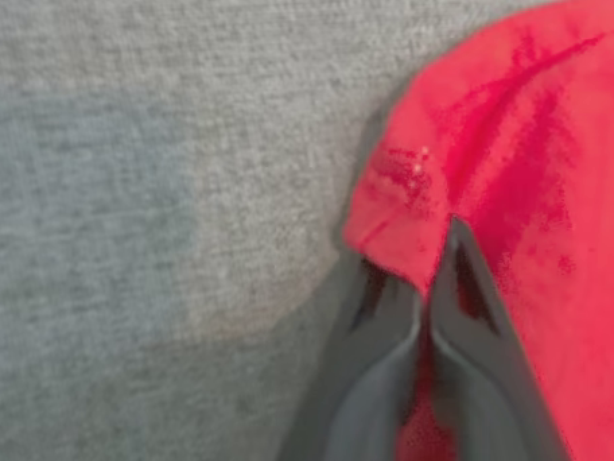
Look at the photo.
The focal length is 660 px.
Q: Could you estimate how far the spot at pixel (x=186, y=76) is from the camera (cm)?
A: 9.0
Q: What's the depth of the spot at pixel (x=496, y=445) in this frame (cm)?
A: 6.5
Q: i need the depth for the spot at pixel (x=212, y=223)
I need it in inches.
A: 3.6
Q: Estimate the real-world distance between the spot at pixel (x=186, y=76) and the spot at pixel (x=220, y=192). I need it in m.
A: 0.016
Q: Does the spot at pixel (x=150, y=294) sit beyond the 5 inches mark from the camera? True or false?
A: false
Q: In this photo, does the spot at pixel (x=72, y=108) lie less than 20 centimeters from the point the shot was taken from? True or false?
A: true
